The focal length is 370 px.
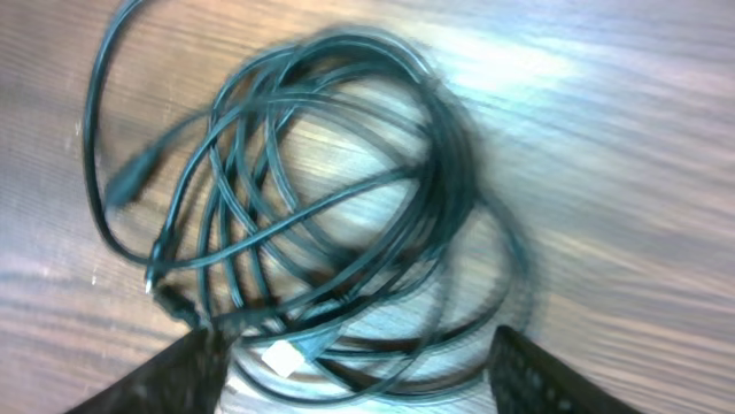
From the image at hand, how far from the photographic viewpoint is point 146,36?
0.172 m

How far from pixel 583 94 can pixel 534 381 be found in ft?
0.357

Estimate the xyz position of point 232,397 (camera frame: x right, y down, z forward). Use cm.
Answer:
(-6.6, 9.6, 18.6)

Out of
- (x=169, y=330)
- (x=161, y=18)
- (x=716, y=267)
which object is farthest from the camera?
(x=169, y=330)

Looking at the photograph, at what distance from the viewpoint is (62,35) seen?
0.600ft

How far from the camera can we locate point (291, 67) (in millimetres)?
151

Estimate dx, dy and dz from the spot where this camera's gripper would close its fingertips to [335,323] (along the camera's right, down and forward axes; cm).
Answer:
(-1.1, 1.3, 5.6)

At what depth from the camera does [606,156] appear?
5.33 inches

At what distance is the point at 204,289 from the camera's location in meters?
0.180

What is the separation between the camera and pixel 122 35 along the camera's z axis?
0.175 meters

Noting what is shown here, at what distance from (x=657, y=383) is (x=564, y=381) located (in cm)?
11.5

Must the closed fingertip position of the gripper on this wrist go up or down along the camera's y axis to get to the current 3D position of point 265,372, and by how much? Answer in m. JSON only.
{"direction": "down", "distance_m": 0.046}

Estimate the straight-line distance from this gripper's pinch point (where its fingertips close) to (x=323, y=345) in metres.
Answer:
0.064

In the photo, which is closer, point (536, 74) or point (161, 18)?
point (536, 74)

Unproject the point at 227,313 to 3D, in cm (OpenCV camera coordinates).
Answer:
(-6.6, 5.2, 17.9)

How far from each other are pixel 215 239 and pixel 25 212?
118 millimetres

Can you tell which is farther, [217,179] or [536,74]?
[217,179]

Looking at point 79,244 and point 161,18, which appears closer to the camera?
point 161,18

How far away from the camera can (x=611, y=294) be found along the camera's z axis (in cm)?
14.1

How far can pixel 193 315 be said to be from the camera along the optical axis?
182 millimetres

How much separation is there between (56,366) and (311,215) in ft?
0.598

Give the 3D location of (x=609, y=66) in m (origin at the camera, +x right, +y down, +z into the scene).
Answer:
(0.088, -0.050, 0.132)

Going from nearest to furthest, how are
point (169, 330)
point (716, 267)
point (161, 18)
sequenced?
point (716, 267) < point (161, 18) < point (169, 330)

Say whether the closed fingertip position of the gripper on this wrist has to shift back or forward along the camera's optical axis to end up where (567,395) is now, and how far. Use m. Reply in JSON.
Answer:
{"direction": "back", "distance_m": 0.034}

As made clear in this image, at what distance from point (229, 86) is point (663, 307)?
19.4cm

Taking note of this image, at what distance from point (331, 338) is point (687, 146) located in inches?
5.88

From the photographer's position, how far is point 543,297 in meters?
0.146
